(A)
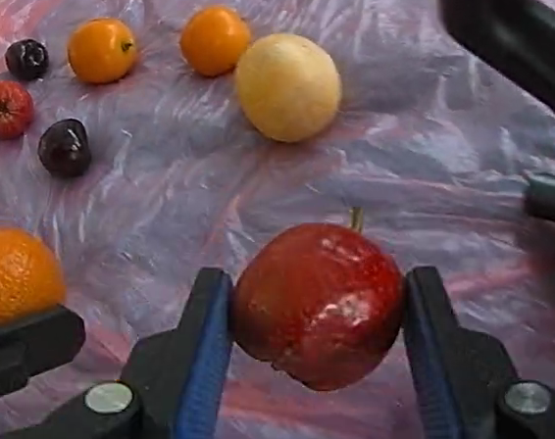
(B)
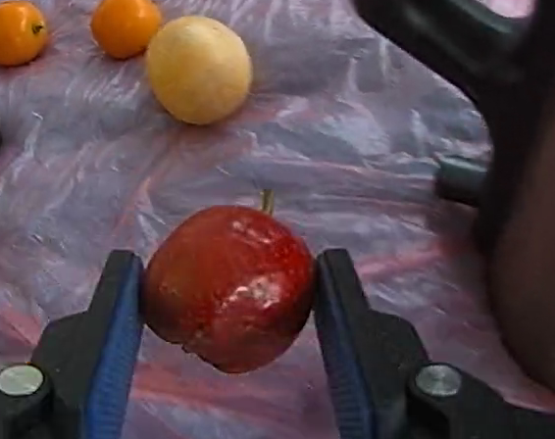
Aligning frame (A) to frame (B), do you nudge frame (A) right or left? left
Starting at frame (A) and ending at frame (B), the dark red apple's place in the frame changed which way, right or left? left
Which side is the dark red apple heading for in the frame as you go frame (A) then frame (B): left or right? left
